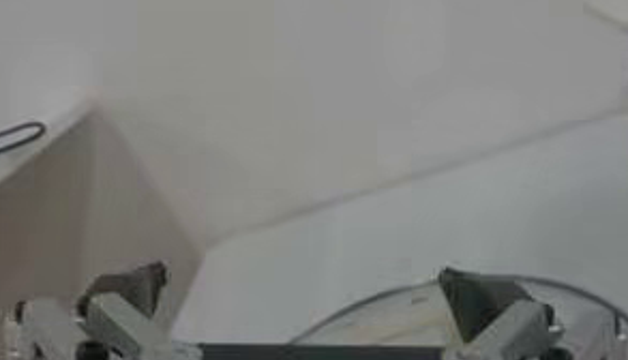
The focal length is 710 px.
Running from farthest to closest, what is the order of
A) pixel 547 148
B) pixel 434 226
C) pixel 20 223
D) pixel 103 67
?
1. pixel 20 223
2. pixel 103 67
3. pixel 547 148
4. pixel 434 226

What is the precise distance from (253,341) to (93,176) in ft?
1.044

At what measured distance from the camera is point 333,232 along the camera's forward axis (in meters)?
0.709

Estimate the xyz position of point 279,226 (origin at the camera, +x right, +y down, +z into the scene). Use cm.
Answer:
(-3.8, 4.8, 77.1)

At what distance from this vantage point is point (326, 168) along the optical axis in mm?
758

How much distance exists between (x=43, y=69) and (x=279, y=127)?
0.266 m

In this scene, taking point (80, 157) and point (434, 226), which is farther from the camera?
point (80, 157)

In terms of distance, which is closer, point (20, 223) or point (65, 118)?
point (65, 118)

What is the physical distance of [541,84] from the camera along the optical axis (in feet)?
2.308

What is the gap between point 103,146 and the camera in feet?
2.545

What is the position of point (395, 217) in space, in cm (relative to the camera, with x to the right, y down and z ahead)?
(7.7, 3.4, 68.7)

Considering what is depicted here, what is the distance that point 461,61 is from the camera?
70.2 cm

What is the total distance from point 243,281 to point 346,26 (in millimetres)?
270

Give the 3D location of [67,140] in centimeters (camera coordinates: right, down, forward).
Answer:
(-27.7, -4.5, 77.6)

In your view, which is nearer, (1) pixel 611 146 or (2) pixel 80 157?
(1) pixel 611 146

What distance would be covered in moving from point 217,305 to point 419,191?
0.743ft

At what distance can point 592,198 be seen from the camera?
1.912 ft

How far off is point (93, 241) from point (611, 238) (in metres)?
0.558

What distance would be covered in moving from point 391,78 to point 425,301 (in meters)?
0.263

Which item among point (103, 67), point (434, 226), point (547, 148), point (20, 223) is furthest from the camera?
point (20, 223)

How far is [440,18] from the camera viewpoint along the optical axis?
688mm

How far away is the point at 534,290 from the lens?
1.657 feet

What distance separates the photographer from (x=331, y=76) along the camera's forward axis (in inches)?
28.34
